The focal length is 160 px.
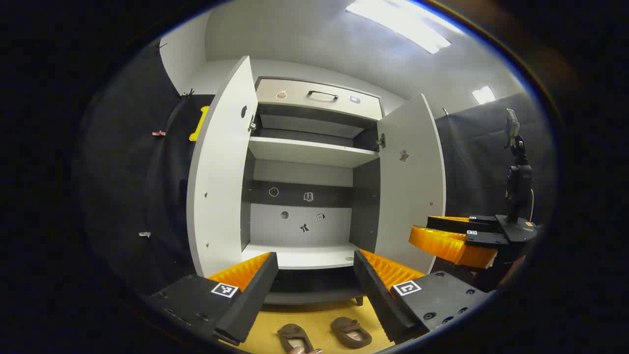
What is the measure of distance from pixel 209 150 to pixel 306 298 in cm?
62.5

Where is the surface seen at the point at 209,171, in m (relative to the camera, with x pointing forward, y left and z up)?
(0.224, 0.179, 0.016)

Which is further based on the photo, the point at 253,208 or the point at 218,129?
the point at 253,208

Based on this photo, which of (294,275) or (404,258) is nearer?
(404,258)

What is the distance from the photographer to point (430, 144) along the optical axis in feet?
1.02

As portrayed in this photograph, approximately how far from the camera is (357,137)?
0.74 m

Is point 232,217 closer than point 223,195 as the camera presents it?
No

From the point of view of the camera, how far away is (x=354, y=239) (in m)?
0.70

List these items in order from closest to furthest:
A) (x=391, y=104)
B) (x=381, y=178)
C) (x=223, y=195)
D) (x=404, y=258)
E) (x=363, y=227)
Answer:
(x=223, y=195) < (x=404, y=258) < (x=381, y=178) < (x=363, y=227) < (x=391, y=104)

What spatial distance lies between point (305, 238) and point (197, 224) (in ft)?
1.95

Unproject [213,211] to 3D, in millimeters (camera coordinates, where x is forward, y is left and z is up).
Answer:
(244, 188, -67)

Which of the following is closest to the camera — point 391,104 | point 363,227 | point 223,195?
point 223,195

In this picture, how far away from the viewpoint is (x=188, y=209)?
17.1 centimetres

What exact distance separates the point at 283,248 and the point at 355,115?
0.69 m

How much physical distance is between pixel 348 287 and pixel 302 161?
69.0 cm

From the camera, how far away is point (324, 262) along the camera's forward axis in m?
0.48

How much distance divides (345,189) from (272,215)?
380mm

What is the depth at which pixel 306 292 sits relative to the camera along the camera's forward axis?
0.48 metres

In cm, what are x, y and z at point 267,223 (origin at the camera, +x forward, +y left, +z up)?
(68.1, 22.0, -23.1)

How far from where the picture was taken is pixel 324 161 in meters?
0.69

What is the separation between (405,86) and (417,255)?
241.6 cm

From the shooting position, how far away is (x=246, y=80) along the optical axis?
29.8cm

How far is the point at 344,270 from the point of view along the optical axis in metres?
0.70
